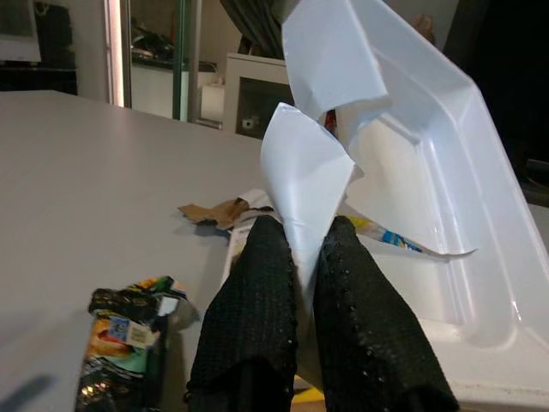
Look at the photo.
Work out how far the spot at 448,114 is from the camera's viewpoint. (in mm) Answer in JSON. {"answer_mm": 201}
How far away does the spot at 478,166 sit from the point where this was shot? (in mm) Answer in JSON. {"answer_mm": 190}
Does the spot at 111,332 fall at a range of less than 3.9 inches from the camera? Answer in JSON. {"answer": false}
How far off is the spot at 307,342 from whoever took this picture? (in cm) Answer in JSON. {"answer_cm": 7.5}
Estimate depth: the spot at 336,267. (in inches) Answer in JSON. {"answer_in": 2.7}
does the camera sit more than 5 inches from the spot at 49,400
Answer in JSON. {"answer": true}
